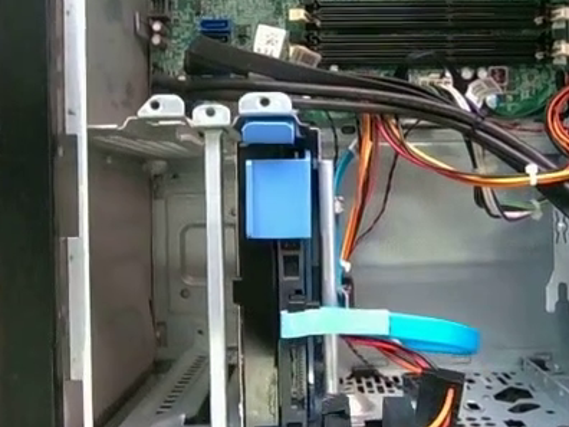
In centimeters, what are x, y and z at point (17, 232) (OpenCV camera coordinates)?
(-7.9, 0.5, 17.5)

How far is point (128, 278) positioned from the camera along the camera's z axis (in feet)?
0.972

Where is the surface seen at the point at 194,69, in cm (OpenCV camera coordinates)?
(-4.6, -7.5, 29.8)

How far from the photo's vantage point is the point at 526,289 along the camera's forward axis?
13.28 inches

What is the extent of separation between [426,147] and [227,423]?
208 millimetres

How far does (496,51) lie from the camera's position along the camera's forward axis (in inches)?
12.31

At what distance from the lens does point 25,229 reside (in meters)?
0.175

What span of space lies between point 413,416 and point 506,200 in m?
0.218

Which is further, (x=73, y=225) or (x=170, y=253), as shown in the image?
(x=170, y=253)

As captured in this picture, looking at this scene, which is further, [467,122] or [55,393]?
[467,122]

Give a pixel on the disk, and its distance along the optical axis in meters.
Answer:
[265,311], 0.192 meters

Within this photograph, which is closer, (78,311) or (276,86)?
(78,311)

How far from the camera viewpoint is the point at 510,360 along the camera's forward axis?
337 mm

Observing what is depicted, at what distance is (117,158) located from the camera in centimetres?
28.1

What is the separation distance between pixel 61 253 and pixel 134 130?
0.051 metres

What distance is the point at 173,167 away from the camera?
342 mm

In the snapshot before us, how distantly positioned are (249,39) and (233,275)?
178mm

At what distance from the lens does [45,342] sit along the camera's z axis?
0.576 ft
